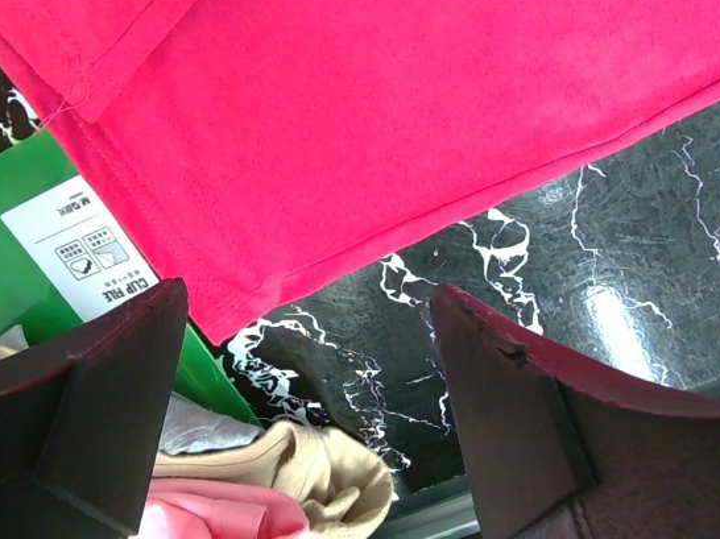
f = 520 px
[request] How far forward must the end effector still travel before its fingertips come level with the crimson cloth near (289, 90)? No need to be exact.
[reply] Around 10 centimetres.
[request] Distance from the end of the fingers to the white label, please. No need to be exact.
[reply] Around 14 centimetres.
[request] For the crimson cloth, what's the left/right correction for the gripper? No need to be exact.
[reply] Left 1 centimetre.
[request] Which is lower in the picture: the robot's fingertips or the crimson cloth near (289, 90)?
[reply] In the picture, the robot's fingertips appear lower than the crimson cloth near (289, 90).
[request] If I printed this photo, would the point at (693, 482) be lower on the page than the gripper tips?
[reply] Yes.
